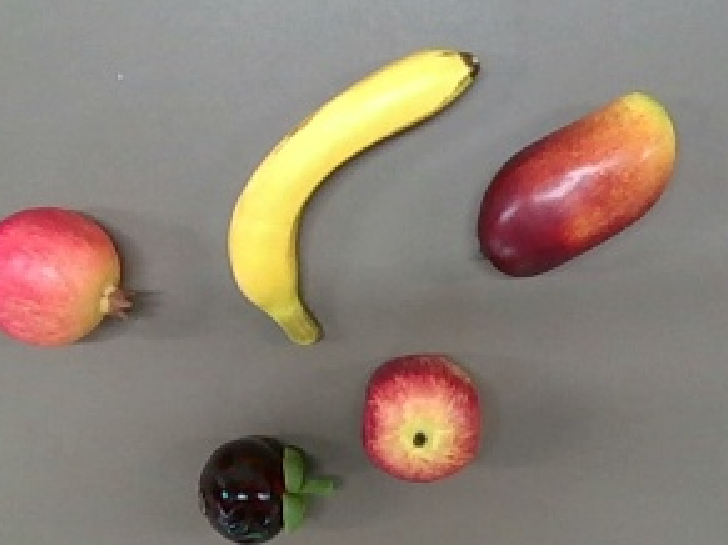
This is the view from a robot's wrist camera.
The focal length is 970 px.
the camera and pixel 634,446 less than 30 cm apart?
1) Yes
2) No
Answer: 2) No
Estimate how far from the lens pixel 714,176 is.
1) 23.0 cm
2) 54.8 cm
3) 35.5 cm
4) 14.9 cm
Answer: 2) 54.8 cm
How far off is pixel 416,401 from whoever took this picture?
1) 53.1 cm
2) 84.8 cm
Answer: 1) 53.1 cm
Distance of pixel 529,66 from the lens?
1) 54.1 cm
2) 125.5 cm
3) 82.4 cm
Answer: 1) 54.1 cm
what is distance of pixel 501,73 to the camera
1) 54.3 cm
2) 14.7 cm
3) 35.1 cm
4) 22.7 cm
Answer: 1) 54.3 cm
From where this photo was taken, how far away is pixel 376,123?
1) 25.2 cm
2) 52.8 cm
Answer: 2) 52.8 cm
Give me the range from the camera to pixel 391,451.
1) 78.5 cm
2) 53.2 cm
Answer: 2) 53.2 cm
